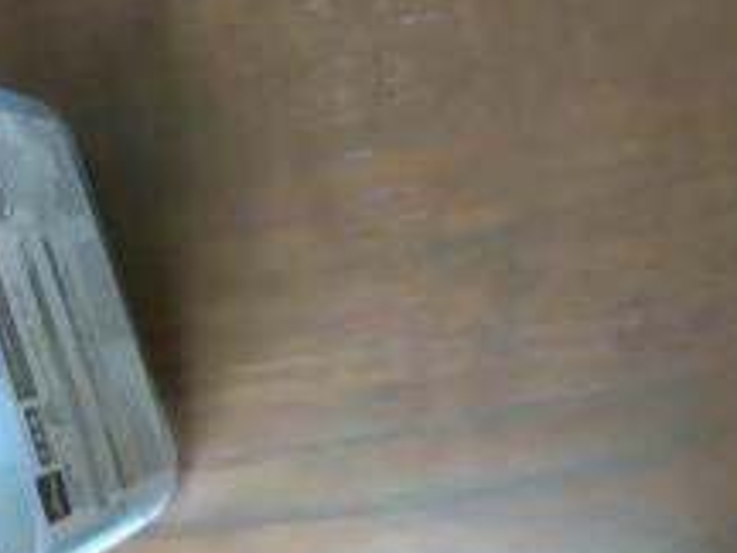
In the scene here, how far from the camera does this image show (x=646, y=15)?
25.2 centimetres

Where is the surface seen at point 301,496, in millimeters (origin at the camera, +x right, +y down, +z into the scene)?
(-15, 54, 282)

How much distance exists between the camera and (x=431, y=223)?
270 mm

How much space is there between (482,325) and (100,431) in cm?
8.9

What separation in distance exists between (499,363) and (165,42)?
0.113 m

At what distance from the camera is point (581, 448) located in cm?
26.0

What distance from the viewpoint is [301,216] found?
27.9 cm

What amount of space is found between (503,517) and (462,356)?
4.0 centimetres

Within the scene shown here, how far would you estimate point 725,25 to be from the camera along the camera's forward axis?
24.7 cm

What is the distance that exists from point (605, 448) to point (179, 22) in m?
0.147

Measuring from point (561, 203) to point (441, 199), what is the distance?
1.14 inches

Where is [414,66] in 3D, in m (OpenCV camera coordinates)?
(0.012, -0.050, 0.269)

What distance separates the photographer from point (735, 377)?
0.816 ft

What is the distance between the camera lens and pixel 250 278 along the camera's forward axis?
284 millimetres

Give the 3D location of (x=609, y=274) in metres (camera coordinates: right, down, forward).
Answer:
(0.057, -0.001, 0.257)

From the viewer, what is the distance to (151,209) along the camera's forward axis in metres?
0.291

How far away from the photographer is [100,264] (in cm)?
28.6

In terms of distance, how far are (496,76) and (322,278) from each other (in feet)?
0.212
